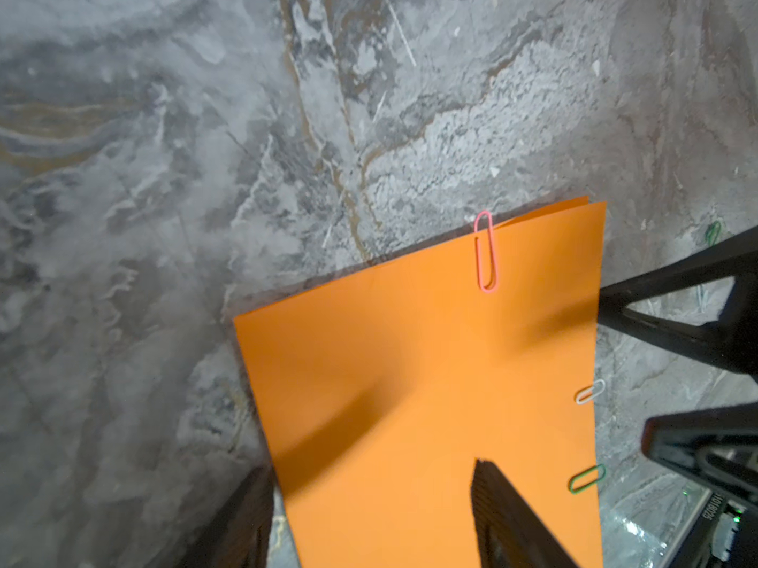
Applying a synthetic depth-of-field filter focused right near the lens, which would lose more detail, the red paperclip at <487, 289> or the green paperclip at <602, 469>? -> The green paperclip
Would the green paperclip at <602, 469> need a longer hook than the red paperclip at <487, 289> to pull it in to the camera? -> Yes
If a tape measure were stretched from the red paperclip at <487, 289> to the green paperclip at <602, 469>, which way would it unroll in the image, left or right? -> Right
Would a hand coming straight in from the right edge of the frame pass the green paperclip at <602, 469>'s horizontal position before reaching the red paperclip at <487, 289>'s? -> Yes
If you were aiming the camera, would you swing it left or right to put the white paperclip at <591, 391> dead centre? -> Right
If this photo were mirrored horizontally, on which side of the white paperclip at <591, 391> would the gripper appear, right or left? -> Right
